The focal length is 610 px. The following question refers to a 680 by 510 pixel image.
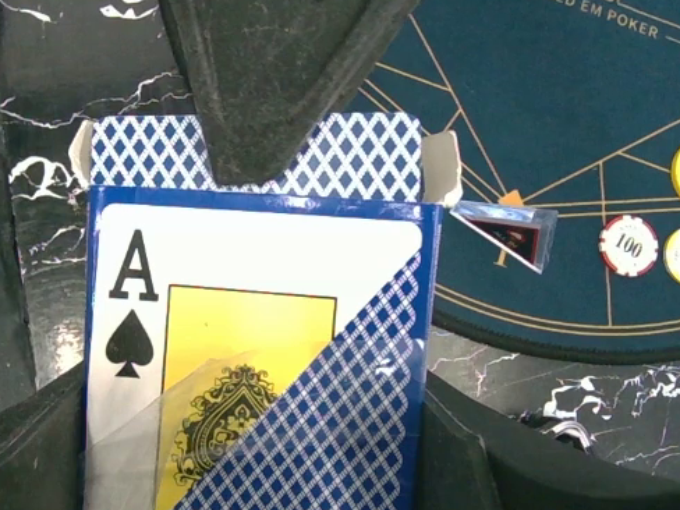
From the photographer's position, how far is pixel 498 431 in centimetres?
9.5

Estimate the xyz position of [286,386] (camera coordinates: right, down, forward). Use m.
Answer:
(-0.010, 0.024, 0.108)

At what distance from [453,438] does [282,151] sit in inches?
2.18

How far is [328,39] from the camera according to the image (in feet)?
0.32

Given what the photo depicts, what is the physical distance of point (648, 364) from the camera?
419mm

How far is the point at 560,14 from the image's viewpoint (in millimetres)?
439

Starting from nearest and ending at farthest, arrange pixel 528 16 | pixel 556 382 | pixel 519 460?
pixel 519 460, pixel 556 382, pixel 528 16

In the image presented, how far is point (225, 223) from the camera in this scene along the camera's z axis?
110 millimetres

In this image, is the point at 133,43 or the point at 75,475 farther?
the point at 133,43

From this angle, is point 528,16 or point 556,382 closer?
point 556,382

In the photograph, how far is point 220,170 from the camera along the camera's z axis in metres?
0.11

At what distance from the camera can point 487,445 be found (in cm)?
8.8

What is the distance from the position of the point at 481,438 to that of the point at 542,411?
336 mm

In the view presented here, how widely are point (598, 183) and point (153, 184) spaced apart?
377mm

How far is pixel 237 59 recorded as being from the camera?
3.93 inches

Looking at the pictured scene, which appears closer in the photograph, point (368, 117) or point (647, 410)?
point (368, 117)

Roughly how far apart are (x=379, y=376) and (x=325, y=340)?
0.01 meters

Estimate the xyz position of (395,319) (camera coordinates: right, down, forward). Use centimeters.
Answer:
(0.9, 1.2, 10.9)

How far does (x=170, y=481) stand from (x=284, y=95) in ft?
0.23

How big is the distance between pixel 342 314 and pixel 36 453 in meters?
0.06

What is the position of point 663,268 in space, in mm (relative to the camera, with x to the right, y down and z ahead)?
(210, 10, 428)

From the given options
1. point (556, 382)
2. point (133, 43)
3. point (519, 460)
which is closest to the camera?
point (519, 460)

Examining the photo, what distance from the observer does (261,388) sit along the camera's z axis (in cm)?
10.8
